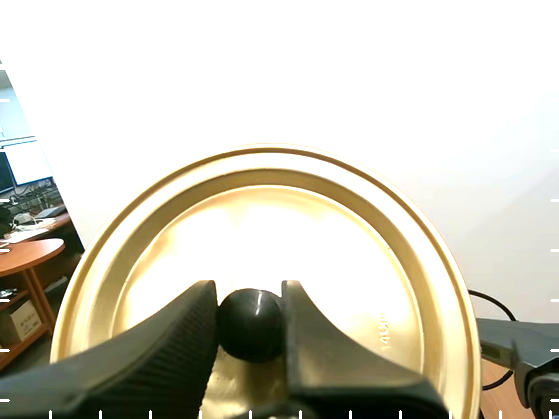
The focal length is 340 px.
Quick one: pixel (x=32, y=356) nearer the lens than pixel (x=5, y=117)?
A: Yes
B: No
A: Yes
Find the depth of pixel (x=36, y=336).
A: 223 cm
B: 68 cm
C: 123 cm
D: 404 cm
A: 223 cm
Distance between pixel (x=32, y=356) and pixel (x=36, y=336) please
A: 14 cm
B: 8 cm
A: 14 cm
